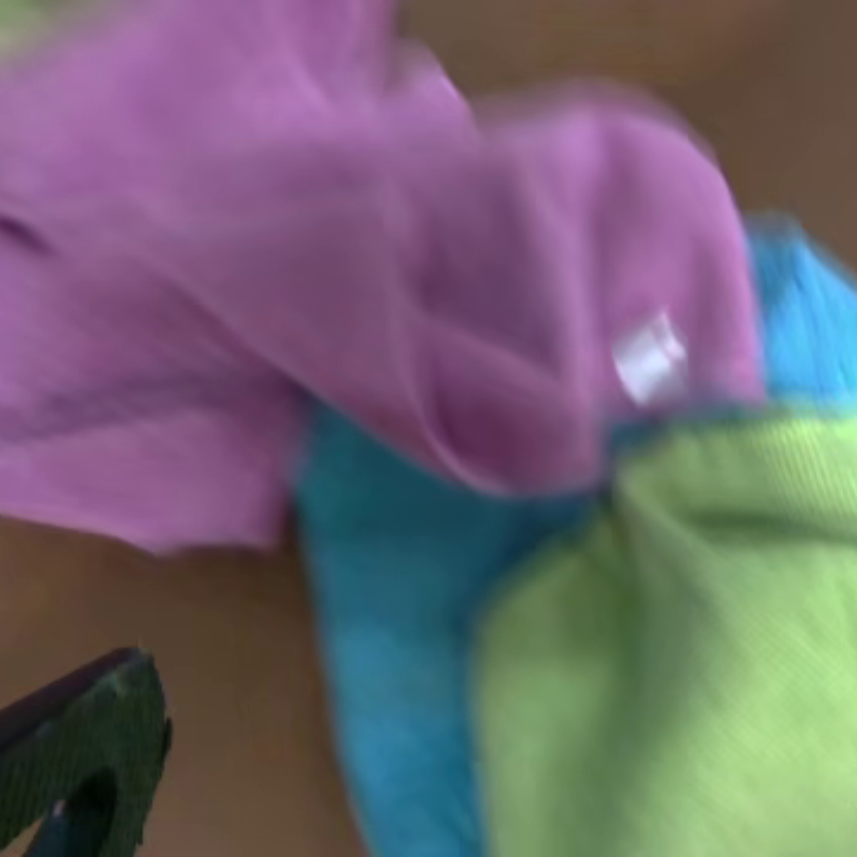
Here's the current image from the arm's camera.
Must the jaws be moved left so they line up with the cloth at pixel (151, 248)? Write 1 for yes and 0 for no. 1
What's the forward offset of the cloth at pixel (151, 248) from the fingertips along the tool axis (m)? about 0.149 m
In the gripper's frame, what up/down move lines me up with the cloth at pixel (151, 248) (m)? up 0.026 m
